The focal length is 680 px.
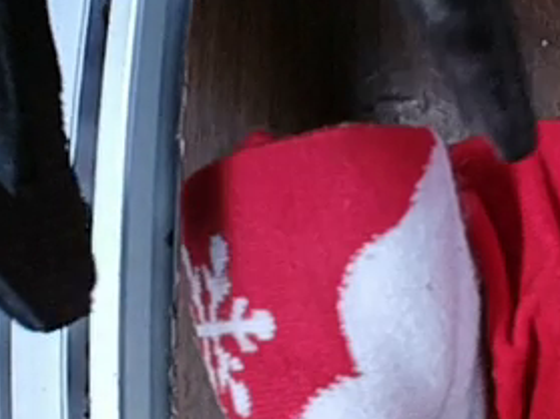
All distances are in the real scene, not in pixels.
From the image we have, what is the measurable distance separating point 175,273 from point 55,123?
0.193 ft

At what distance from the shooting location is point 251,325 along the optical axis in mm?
85

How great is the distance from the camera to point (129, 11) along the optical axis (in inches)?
6.01

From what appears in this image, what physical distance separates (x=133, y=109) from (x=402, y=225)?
87mm

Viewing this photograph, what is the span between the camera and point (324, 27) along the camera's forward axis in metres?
0.12

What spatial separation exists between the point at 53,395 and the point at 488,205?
0.11 m

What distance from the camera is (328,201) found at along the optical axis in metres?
0.08

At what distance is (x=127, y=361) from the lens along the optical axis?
0.479ft

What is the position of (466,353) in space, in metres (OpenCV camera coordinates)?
(0.025, 0.020, 0.091)

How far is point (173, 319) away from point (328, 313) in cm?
6.7

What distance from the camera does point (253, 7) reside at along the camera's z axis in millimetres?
135

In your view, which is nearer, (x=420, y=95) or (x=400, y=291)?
(x=400, y=291)

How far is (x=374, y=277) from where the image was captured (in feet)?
0.27

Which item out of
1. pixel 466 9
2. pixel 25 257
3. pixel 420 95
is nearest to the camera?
pixel 466 9

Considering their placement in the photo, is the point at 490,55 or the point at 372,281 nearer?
the point at 490,55

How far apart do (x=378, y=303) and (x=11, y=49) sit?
5.9cm

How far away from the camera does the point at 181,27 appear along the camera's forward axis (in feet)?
0.48

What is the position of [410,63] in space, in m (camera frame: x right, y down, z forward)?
(0.023, -0.026, 0.116)

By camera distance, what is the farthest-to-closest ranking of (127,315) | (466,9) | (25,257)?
(127,315) → (25,257) → (466,9)

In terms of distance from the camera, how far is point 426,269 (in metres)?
0.08

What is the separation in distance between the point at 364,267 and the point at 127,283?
0.08m

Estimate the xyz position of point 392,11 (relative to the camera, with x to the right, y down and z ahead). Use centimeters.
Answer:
(2.0, -3.6, 11.8)

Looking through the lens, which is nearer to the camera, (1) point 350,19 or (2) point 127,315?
(1) point 350,19
